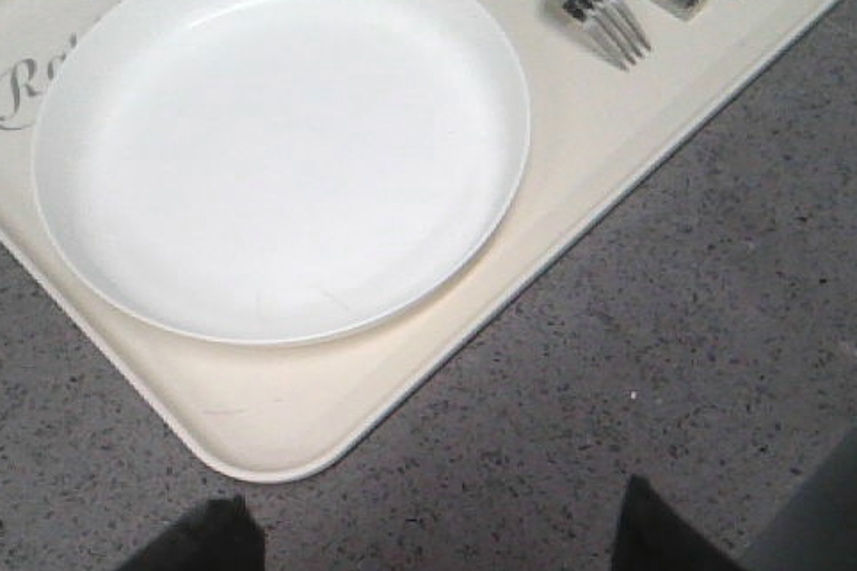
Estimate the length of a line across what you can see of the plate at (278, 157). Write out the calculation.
Actual size ≈ 18.2 cm
Edges: (32, 160), (525, 160)
Size in the image = 525 − 32 = 493 px
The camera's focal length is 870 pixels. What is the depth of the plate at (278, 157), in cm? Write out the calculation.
Depth = focal length × actual size ÷ size in the image = 870 × 18.2 ÷ 493 = 32.1 cm
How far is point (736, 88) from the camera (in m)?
0.338
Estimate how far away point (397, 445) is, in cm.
29.0
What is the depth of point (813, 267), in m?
0.310
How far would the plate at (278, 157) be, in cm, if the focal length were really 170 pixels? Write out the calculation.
Depth = focal length × actual size ÷ size in the image = 170 × 18.2 ÷ 493 = 6.3 cm
